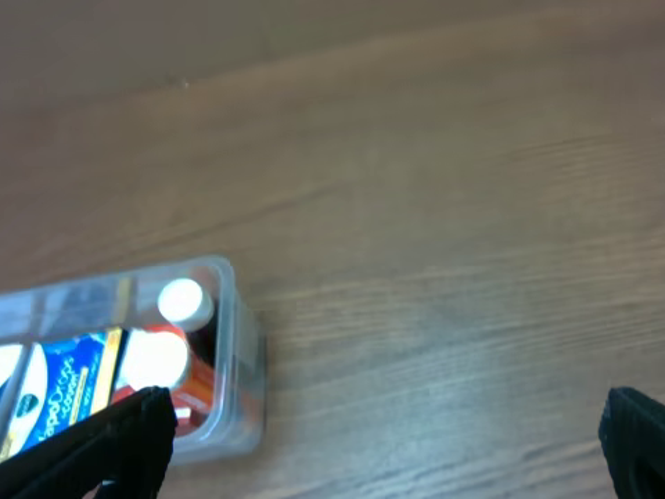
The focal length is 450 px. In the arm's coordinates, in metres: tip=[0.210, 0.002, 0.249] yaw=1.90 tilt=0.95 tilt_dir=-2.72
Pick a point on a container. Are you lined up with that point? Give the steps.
Container: at (47, 313)
Going straight down, the gripper lands at: (427, 477)
Gap right in the picture ≈ -0.303 m
Gap up in the picture ≈ 0.114 m
Picture right, in the arm's axes = (cos(yaw), sin(yaw)) = (cos(1.90), sin(1.90)) = (-0.323, 0.946)
Picture up, in the arm's axes = (-sin(yaw), cos(yaw)) = (-0.946, -0.323)
Move = gap right × picture right + gap up × picture up = -0.303 × (-0.323, 0.946) + 0.114 × (-0.946, -0.323) = (-0.010, -0.323) m
Goal = tip + move = (0.210, 0.002) + (-0.010, -0.323) = (0.200, -0.321) m
Distance to move = √((-0.010)² + (-0.323)²) = 0.323 m
Lined up (within 0.02 m)? 0.323 ≥ 0.02, so no
